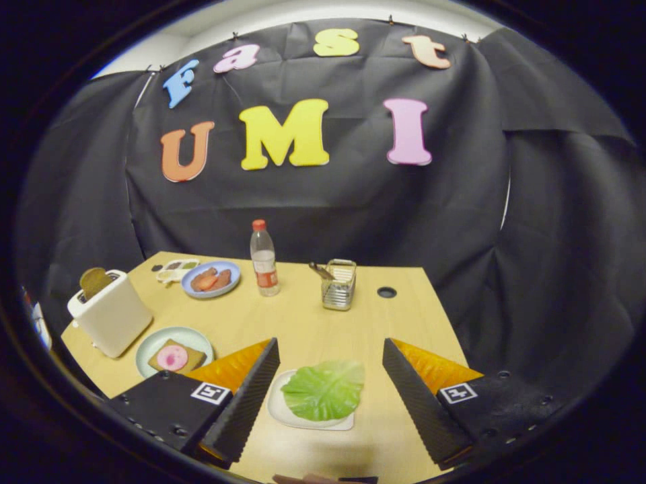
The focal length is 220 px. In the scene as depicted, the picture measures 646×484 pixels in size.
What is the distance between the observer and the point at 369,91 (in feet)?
1.946

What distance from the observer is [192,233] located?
89.2 cm

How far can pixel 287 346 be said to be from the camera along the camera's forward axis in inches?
15.72

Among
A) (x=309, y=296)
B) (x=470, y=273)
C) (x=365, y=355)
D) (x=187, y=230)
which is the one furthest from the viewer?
(x=187, y=230)

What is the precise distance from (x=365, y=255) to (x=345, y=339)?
49.6 cm

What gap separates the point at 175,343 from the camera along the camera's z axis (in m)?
0.338

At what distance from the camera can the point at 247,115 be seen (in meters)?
0.691

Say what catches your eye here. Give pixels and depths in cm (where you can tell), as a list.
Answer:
- worktop (303, 323): 47.7 cm
- small white dish (176, 269): 68.2 cm
- white toaster (109, 314)
- blue plate (211, 279): 61.6 cm
- small white tray (277, 409)
- red cap (259, 225): 50.4 cm

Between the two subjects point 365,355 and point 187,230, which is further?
point 187,230

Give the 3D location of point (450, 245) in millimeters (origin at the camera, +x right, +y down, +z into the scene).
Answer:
(513, 12, 769)

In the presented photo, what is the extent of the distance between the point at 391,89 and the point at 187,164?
92.7cm

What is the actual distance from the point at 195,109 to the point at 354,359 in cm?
122.6

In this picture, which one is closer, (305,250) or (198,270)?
(198,270)

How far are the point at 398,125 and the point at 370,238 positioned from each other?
1.677 ft

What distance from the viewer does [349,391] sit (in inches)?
10.82

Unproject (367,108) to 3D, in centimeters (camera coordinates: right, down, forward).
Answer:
(15.1, -55.5, 62.5)

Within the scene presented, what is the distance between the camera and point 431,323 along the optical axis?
1.405 feet

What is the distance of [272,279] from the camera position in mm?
568
